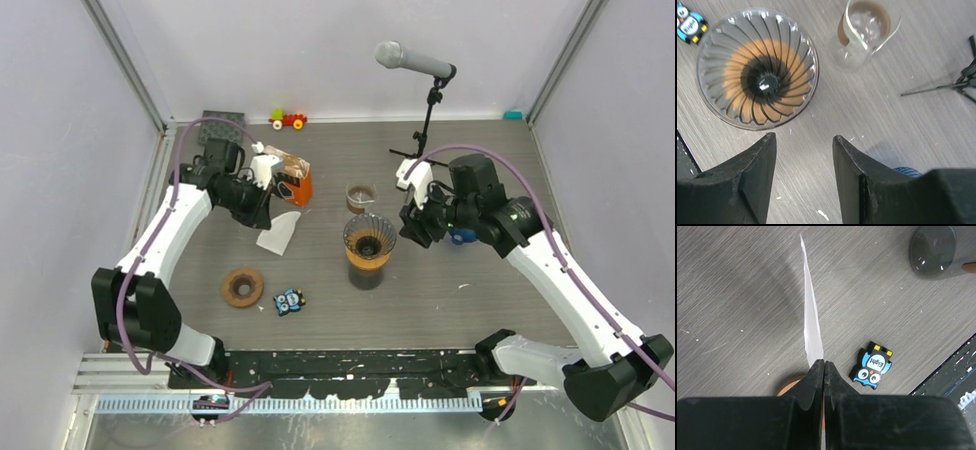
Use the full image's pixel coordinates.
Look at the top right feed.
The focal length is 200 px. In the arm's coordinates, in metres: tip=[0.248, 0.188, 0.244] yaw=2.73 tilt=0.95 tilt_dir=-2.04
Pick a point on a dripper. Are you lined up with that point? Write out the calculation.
Dripper: pixel (799, 60)
Spot straight below the gripper: (796, 133)
Offset right in the image ≈ -0.002 m
Offset up in the image ≈ 0.075 m
Image right, in the arm's axes = (cos(yaw), sin(yaw)) = (cos(2.73), sin(2.73)) = (-0.916, 0.400)
Image up, in the arm's axes = (-sin(yaw), cos(yaw)) = (-0.400, -0.916)
Move = offset right * image right + offset up * image up = -0.002 * (-0.916, 0.400) + 0.075 * (-0.400, -0.916) = (-0.028, -0.069) m
Target = tip + move = (0.248, 0.188) + (-0.028, -0.069) = (0.220, 0.119) m
Length of the move = sqrt((-0.028)^2 + (-0.069)^2) = 0.074 m
Lined up (within 0.02 m)? 0.074 >= 0.02, so no
